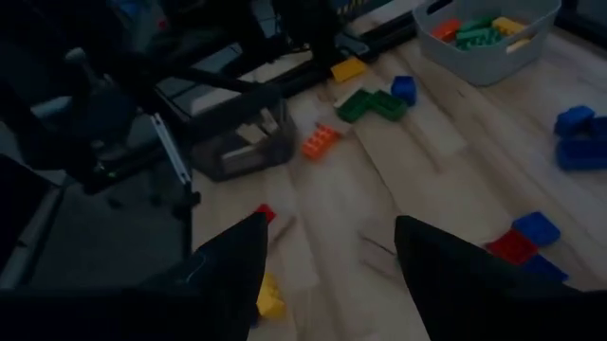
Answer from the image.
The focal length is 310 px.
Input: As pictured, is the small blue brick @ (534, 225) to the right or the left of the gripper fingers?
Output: right
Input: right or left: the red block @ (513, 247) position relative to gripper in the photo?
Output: right
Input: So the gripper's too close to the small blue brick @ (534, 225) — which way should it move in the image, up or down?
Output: up
